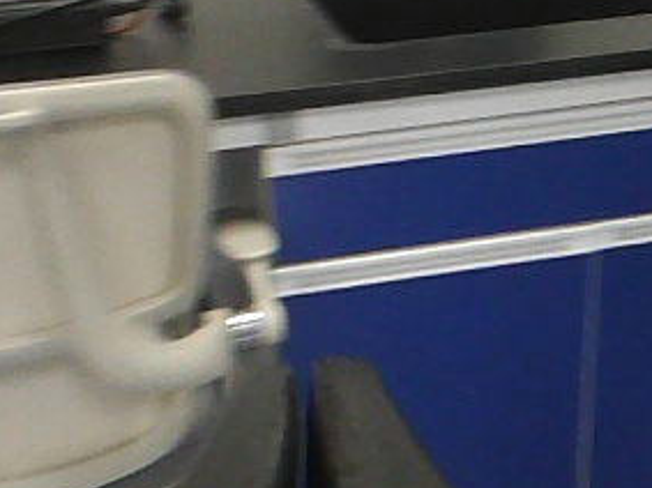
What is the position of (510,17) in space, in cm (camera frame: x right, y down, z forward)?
(27.3, -33.7, 167.8)

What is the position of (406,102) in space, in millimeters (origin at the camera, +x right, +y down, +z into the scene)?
(87, -154, 1229)

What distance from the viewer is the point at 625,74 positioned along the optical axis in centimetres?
127.6

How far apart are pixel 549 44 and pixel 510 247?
0.238 m

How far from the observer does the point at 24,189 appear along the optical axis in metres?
0.943

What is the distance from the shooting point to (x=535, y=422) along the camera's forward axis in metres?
1.452

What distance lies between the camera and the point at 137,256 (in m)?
1.027

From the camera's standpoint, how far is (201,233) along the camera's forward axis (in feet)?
3.453

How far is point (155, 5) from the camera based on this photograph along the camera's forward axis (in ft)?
5.044

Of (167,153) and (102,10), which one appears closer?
(167,153)

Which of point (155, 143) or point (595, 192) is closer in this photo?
point (155, 143)

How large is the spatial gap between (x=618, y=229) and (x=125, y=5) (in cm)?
66.0

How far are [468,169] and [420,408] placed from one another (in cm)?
31.1

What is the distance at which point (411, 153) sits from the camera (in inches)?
49.46

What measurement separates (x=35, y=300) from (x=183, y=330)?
171mm

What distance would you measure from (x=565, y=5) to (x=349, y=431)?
166.8 cm

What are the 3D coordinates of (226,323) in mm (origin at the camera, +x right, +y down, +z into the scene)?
(-99, 79, 1138)

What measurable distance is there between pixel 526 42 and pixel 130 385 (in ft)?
1.971

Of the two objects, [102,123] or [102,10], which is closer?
[102,123]

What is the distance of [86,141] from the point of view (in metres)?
0.939

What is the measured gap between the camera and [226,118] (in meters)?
1.192
